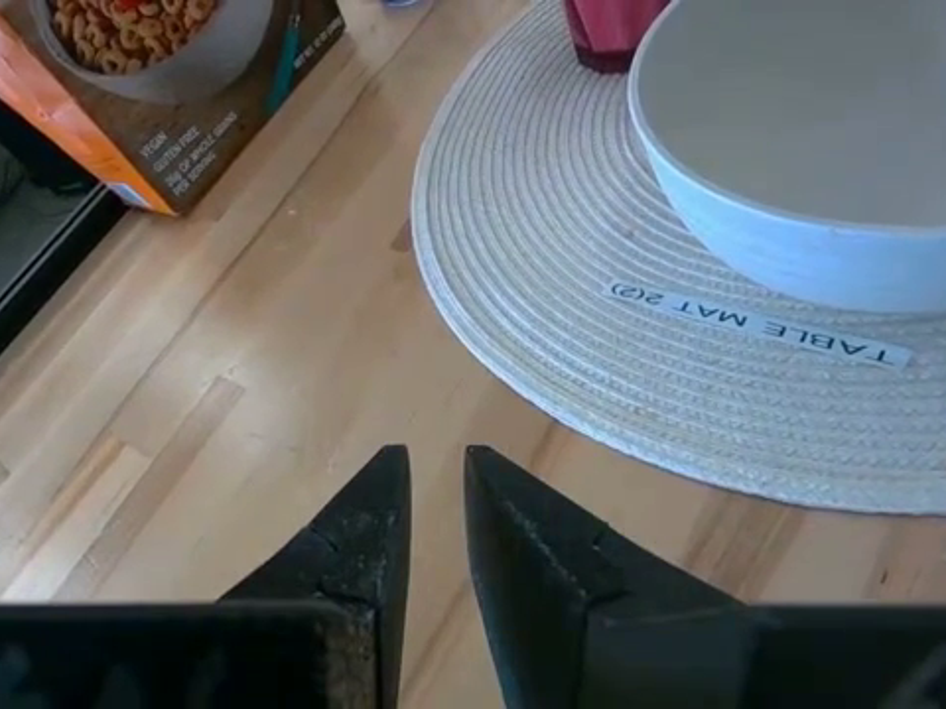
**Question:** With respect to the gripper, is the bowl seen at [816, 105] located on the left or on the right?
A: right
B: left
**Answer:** A

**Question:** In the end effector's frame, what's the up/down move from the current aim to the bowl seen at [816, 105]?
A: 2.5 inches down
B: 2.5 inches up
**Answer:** B

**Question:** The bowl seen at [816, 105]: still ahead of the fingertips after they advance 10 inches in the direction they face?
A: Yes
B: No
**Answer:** B

